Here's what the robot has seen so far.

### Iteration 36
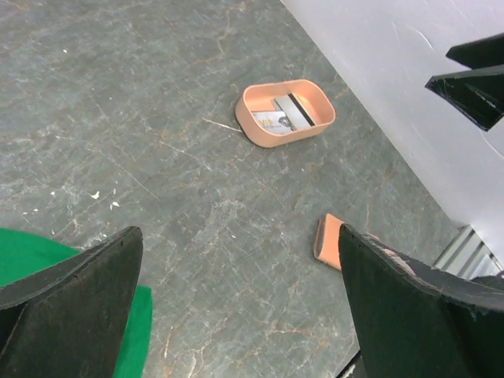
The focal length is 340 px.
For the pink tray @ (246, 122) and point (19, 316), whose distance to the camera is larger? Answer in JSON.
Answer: {"estimate": "pink tray @ (246, 122)"}
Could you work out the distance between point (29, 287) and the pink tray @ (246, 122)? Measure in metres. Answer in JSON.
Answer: {"estimate_m": 0.486}
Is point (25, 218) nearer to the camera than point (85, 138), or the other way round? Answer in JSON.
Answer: {"estimate": "point (25, 218)"}
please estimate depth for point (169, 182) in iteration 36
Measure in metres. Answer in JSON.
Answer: {"estimate_m": 0.460}
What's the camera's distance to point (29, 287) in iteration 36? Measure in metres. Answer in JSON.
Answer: {"estimate_m": 0.081}

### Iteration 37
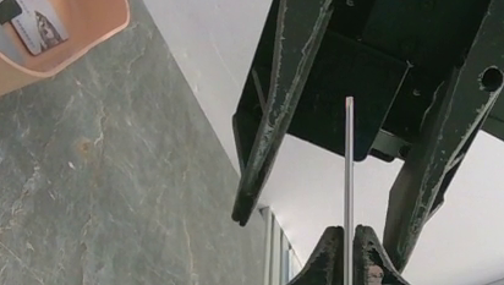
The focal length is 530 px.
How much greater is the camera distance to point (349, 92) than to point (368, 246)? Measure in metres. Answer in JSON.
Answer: {"estimate_m": 0.100}
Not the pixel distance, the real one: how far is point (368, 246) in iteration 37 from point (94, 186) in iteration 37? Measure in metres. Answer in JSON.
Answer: {"estimate_m": 0.278}
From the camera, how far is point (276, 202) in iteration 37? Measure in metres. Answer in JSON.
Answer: {"estimate_m": 0.748}
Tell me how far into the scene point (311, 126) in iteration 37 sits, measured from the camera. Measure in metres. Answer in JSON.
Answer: {"estimate_m": 0.231}
